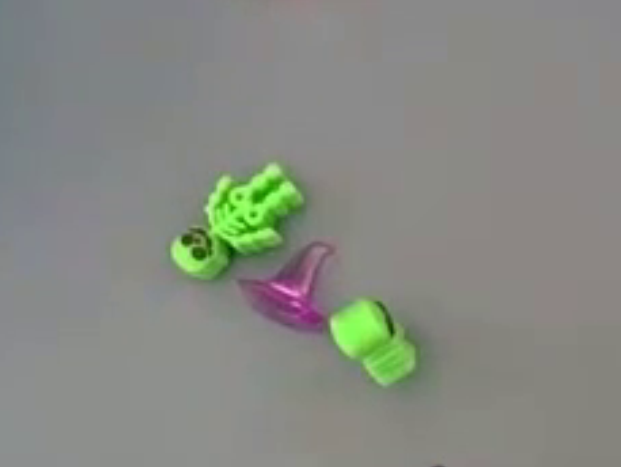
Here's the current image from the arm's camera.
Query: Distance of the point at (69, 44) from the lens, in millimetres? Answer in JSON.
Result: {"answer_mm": 265}
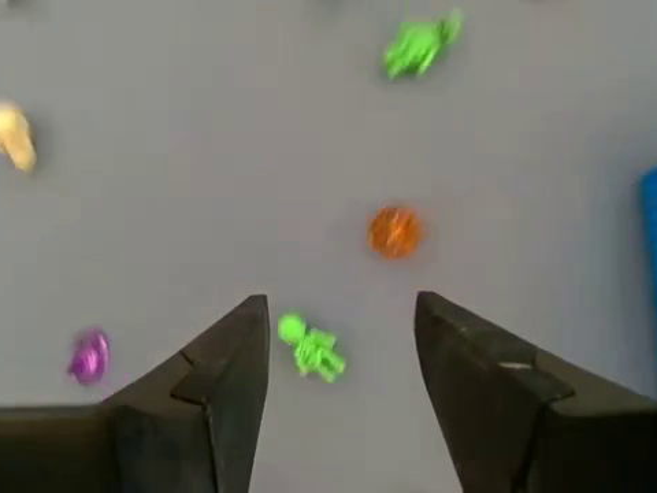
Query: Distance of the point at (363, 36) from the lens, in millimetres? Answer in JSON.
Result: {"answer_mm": 205}
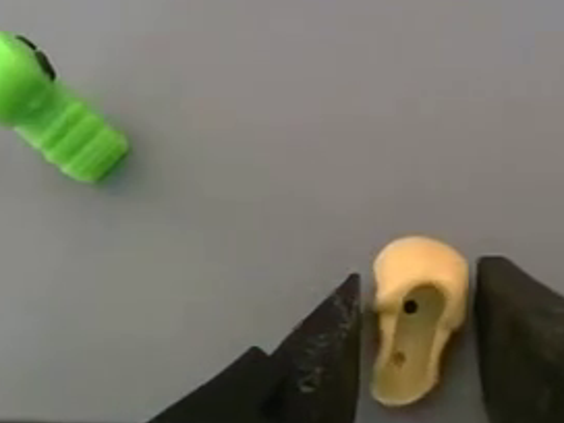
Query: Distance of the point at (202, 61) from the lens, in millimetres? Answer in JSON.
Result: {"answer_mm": 124}
